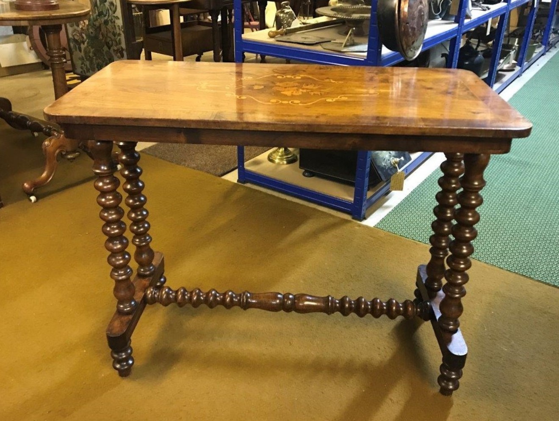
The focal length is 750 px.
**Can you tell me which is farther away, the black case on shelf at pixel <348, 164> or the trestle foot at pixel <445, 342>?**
black case on shelf

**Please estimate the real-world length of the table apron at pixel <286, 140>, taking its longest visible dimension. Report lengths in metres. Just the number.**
0.83

